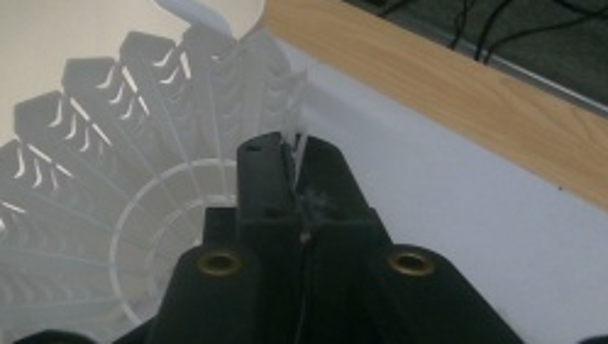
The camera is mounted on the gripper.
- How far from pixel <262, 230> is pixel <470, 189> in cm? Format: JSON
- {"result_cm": 32.0}
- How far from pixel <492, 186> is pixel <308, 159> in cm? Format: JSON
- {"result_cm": 29.9}
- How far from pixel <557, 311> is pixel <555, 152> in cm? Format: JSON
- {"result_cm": 13.8}
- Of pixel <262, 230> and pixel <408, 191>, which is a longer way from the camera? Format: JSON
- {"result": "pixel <408, 191>"}
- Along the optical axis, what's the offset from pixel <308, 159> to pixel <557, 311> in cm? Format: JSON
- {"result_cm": 22.1}
